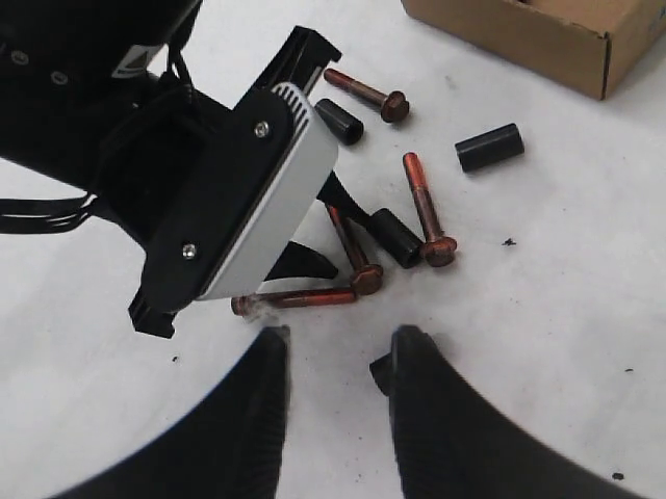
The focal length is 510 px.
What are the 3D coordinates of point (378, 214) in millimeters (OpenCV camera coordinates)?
(22, -7, 288)

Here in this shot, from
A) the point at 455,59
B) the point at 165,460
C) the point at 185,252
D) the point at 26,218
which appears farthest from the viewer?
the point at 455,59

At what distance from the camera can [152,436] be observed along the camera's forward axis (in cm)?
30.3

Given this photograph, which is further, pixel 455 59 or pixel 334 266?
pixel 455 59

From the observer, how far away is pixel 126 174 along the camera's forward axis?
0.642ft

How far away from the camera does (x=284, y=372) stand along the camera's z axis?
0.11 m

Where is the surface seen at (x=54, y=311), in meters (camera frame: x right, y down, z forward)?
(-0.204, 0.060, 0.369)

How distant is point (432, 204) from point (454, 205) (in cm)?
1.3

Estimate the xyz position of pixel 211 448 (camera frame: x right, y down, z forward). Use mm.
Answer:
(-17, 30, 70)

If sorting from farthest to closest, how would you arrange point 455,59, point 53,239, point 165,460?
point 53,239, point 455,59, point 165,460

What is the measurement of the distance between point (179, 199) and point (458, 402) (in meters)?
0.11

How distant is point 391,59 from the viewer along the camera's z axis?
0.35 m

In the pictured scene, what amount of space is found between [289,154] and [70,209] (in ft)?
0.39

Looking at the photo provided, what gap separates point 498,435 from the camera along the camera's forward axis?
0.246 ft

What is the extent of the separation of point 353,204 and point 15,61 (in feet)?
0.52

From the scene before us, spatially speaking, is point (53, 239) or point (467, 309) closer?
point (467, 309)

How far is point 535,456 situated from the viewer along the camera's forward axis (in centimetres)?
6.9

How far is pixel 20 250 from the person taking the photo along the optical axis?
0.41 m

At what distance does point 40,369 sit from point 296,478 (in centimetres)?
20.6

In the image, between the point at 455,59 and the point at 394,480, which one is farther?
the point at 455,59

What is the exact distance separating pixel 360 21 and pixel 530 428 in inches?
11.37

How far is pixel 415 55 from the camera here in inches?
13.58

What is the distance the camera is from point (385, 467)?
0.25 metres
